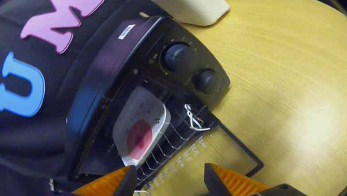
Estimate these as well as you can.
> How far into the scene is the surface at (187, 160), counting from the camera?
24.7 centimeters
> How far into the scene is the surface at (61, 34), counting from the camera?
43.8 centimeters
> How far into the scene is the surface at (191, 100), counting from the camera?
20.3 centimeters
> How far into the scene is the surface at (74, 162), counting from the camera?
15.5 centimeters
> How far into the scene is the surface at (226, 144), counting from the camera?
21.7 centimeters
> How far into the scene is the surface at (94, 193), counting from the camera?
7.2 centimeters
